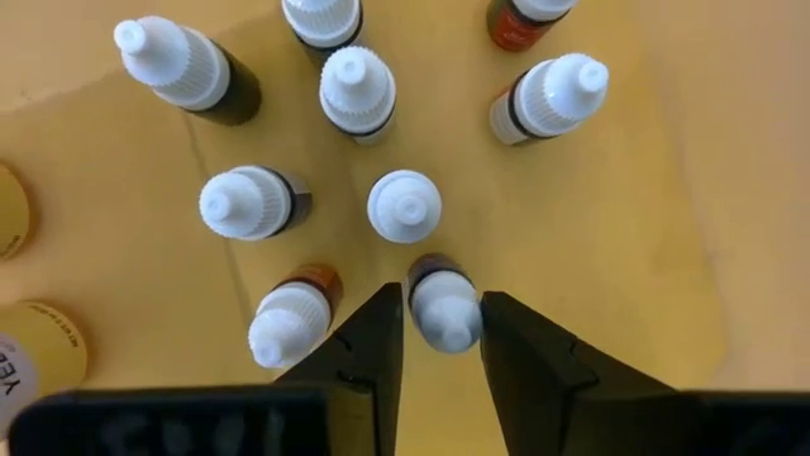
For alignment with the food coloring bottles near column 405, row 207, would you move the gripper left or right?

left

Find how much the food coloring bottles near column 405, row 207 is above or below the end effector axis, per the wrist camera. Use cm.

up by 3.1 centimetres

I'd like the distance from the camera to the food coloring bottles near column 405, row 207. Use cm.

approx. 8.6 centimetres

